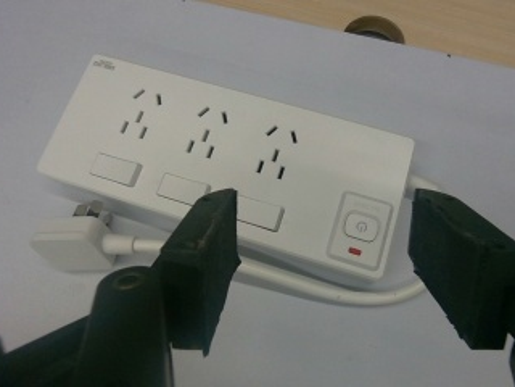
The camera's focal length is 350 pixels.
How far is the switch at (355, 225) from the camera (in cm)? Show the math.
True span: about 1.8 cm
Opposite edges: (344, 222), (377, 232)
Span in the image = sqrt((377 - 344)^2 + (232 - 222)^2) = 34 px
Distance from the camera = focal length * true span / span in the image = 350 * 1.8 / 34 = 18.5 cm
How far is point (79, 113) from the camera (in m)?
0.215
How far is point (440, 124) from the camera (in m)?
0.229
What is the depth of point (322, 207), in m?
0.194
